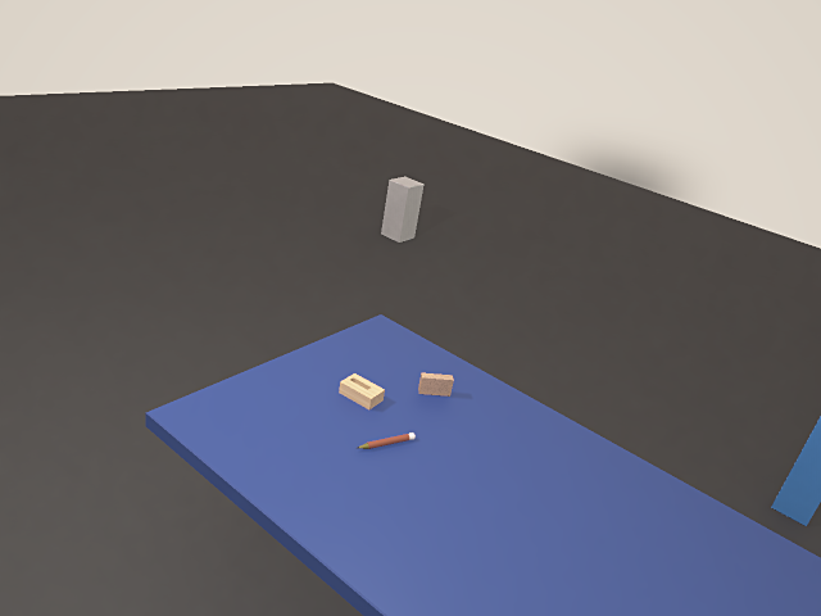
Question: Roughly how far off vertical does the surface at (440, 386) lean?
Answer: 0°

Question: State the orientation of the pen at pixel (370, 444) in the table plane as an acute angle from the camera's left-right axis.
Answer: 28°

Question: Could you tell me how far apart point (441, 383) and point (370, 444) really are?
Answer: 20.4 centimetres

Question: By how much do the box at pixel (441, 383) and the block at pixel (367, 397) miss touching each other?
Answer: 7.0 centimetres

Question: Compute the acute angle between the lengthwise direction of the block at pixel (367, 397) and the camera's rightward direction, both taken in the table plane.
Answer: 35°

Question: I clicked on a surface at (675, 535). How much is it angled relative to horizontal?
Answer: 0°

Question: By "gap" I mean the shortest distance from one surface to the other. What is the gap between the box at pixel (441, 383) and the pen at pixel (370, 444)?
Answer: 12.1 centimetres

